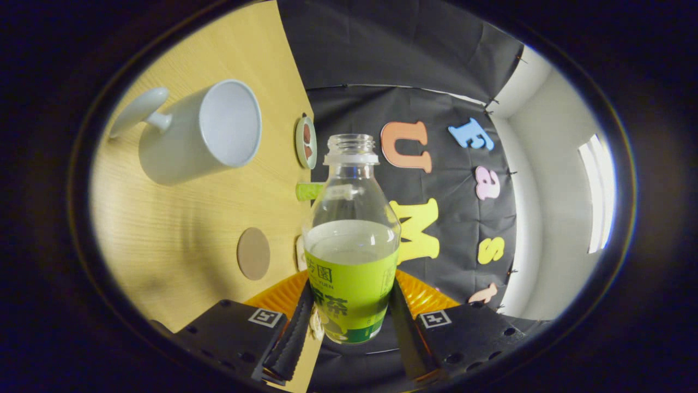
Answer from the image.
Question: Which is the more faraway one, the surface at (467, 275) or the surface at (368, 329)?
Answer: The surface at (467, 275).

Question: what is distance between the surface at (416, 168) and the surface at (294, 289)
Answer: Approx. 824 mm.

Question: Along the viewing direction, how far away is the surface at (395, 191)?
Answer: Approx. 787 mm.

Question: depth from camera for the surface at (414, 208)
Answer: Approx. 792 mm.

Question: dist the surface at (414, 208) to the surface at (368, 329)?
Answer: Approx. 744 mm.

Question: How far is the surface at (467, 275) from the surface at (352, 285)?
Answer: Approx. 1062 mm.

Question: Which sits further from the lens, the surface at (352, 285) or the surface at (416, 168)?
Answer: The surface at (416, 168).

